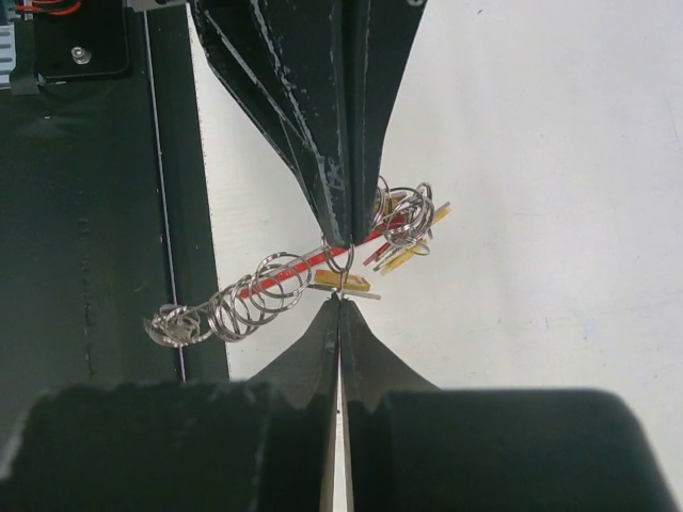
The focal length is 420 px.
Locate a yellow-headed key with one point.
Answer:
[344,283]

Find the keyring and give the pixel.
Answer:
[339,259]

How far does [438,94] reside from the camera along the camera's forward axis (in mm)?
374

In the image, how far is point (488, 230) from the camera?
14.15 inches

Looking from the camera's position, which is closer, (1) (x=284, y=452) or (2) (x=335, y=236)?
(1) (x=284, y=452)

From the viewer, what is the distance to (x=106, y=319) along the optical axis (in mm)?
307

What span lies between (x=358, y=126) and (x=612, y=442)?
0.10 meters

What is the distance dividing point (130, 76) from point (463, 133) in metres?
0.29

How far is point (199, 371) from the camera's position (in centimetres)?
31.5

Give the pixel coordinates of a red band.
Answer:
(280, 280)

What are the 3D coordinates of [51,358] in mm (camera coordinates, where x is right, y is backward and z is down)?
(-210, -298, 70)

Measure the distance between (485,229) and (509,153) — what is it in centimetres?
7.7

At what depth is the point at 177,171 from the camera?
1.102 feet

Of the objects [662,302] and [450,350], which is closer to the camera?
[450,350]

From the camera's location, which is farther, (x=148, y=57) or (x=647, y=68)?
(x=647, y=68)

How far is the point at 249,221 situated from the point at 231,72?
8.21 inches

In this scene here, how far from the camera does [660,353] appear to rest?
0.36m

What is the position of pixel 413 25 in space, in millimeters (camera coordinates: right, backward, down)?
(17, -98, -56)

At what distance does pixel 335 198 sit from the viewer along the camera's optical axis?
12.5cm

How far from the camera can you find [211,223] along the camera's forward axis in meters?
0.33
